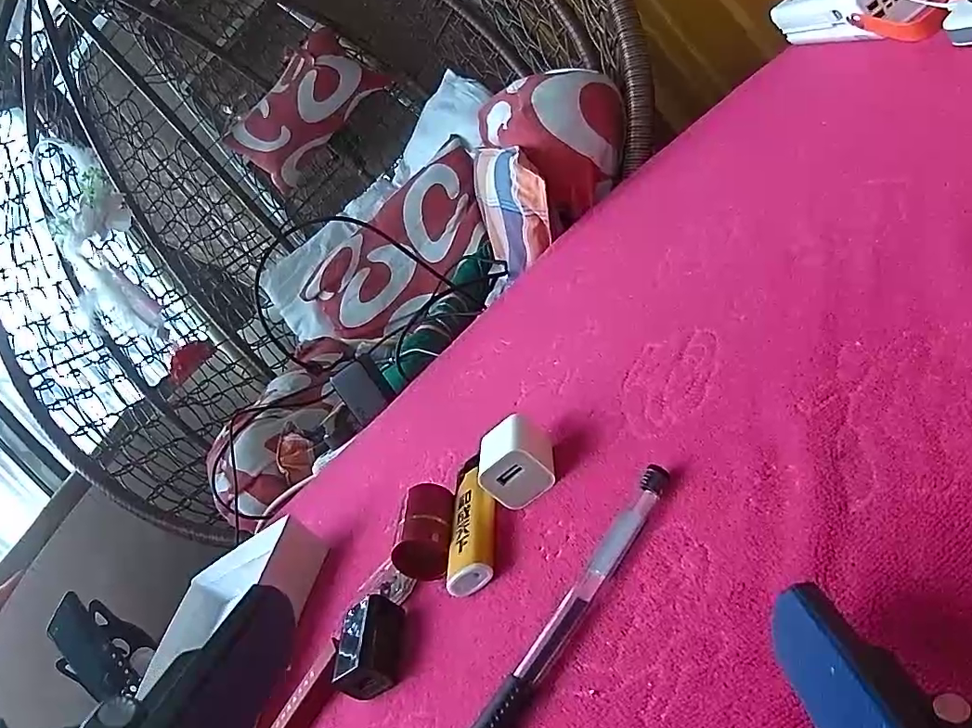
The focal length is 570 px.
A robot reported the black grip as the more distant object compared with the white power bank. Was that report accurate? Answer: no
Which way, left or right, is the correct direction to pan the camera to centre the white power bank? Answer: right
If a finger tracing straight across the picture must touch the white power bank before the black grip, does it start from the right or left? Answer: right
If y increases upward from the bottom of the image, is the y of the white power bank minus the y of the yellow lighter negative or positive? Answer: positive
